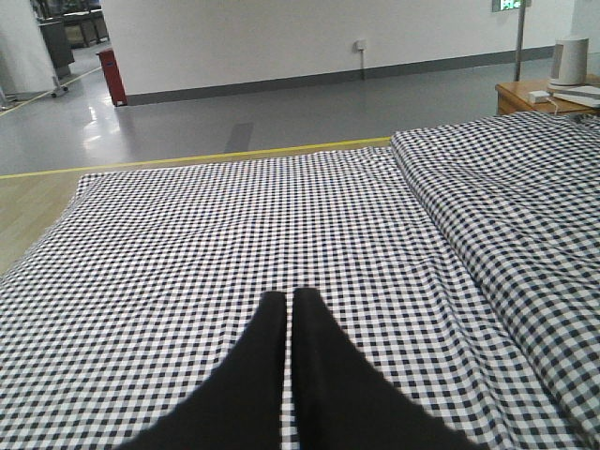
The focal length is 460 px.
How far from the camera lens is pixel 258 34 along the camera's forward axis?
4.319m

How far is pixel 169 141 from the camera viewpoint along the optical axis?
347.3 cm

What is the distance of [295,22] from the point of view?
4.269 m

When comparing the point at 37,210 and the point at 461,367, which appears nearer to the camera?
the point at 461,367

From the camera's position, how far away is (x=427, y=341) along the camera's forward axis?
71.0 cm

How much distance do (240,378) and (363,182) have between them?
3.925ft

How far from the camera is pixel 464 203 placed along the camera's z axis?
3.092 ft

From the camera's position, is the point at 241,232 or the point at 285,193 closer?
the point at 241,232

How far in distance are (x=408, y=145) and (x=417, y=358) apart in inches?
29.63

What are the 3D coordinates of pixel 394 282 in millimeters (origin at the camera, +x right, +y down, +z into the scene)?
(194, 140, 850)

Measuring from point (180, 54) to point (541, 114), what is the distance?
371.9 centimetres

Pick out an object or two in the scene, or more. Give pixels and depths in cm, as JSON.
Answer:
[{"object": "bed", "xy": [235, 207], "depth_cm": 122.0}]

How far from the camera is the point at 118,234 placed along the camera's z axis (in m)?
1.168

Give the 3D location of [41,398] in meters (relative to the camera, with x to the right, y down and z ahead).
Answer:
(-0.371, 0.291, 0.710)

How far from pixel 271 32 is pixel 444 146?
3.426 m

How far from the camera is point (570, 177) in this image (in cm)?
96.8

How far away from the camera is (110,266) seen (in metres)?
1.033

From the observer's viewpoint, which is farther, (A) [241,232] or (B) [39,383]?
(A) [241,232]
